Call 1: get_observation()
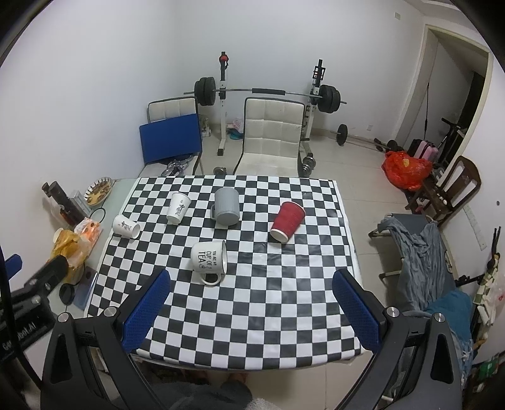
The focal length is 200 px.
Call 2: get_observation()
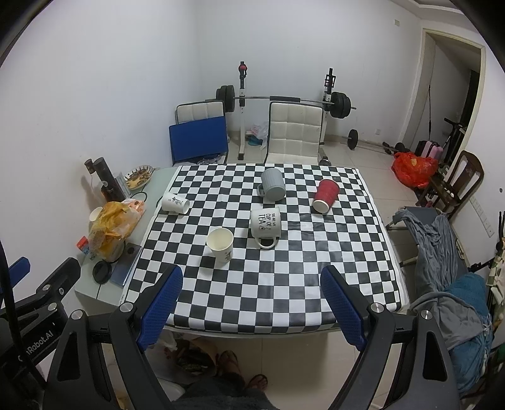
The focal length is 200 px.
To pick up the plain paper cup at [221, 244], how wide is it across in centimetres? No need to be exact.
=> around 7 cm
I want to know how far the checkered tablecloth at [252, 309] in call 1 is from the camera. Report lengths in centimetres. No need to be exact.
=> around 50 cm
